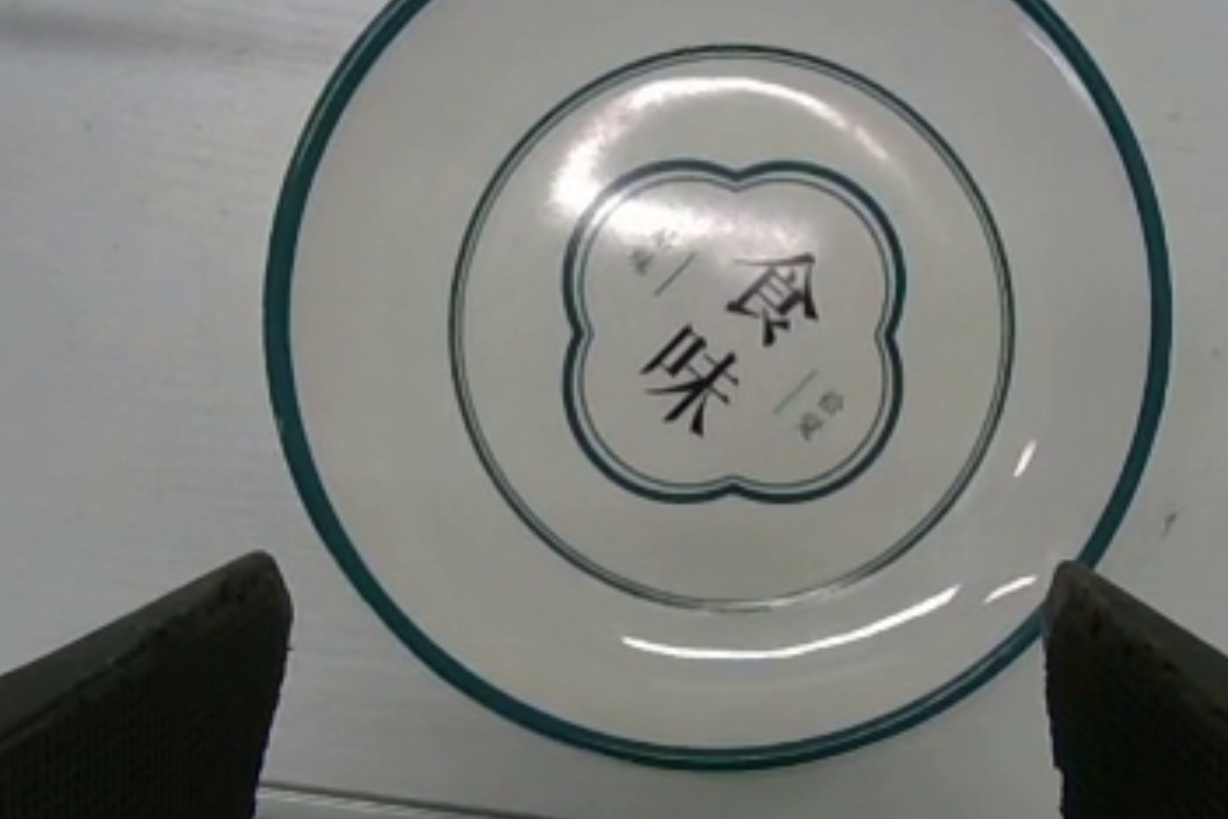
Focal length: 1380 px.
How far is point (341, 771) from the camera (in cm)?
29.5
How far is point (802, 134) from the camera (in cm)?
28.0
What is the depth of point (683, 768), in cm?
29.0
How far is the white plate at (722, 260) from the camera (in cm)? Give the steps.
True size ≈ 18.5 cm
Edge pixels: (267, 315), (1166, 315)
Size in pixels = 1166 − 267 = 899 px
Distance from the camera = focal length × true size ÷ size in pixels = 1380 × 18.5 ÷ 899 = 28.4 cm
